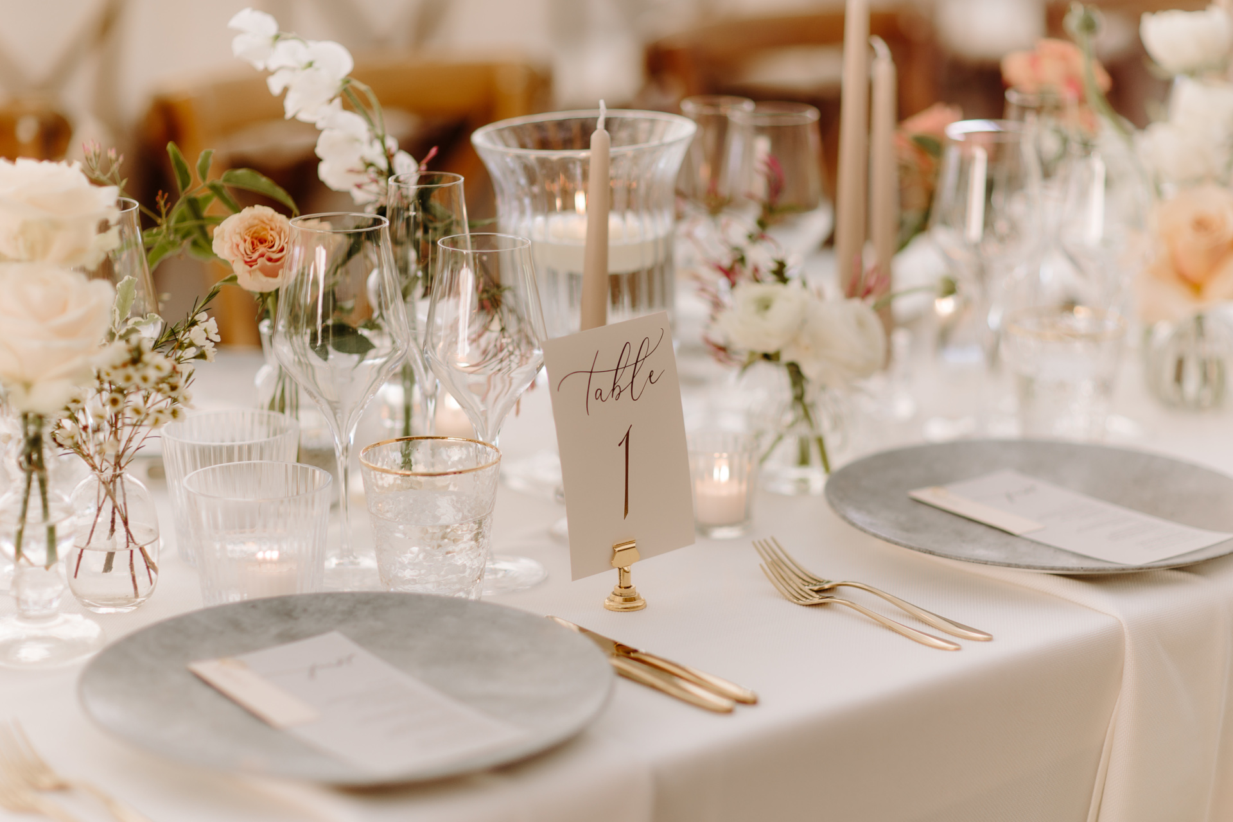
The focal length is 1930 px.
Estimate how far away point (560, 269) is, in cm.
143.2
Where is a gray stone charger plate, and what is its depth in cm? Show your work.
Location: (377, 621)
Edge pixels: (78, 688), (611, 669)
Size in the image = sqrt((611 - 78)**2 + (688 - 669)**2) = 533 px
Physical size ~ 29.5 cm
Distance from the camera = focal length * physical size / size in the image = 1930 * 29.5 / 533 = 106.8 cm
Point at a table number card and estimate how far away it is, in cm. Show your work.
Location: (620, 440)
Edge pixels: (611, 568), (613, 324)
Size in the image = sqrt((613 - 611)**2 + (568 - 324)**2) = 244 px
Physical size ~ 15.4 cm
Distance from the camera = focal length * physical size / size in the image = 1930 * 15.4 / 244 = 121.8 cm
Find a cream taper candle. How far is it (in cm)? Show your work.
Location: (884, 160)
Edge pixels: (879, 37), (884, 286)
Size in the image = sqrt((884 - 879)**2 + (286 - 37)**2) = 249 px
Physical size ~ 21.2 cm
Distance from the camera = focal length * physical size / size in the image = 1930 * 21.2 / 249 = 164.3 cm
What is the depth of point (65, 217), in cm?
107.1
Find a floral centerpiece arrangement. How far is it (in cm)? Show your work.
Location: (790, 341)
Edge pixels: (734, 223), (830, 467)
Size in the image = sqrt((830 - 734)**2 + (467 - 223)**2) = 262 px
Physical size ~ 19.8 cm
Distance from the camera = focal length * physical size / size in the image = 1930 * 19.8 / 262 = 145.9 cm
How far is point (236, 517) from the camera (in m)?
1.163
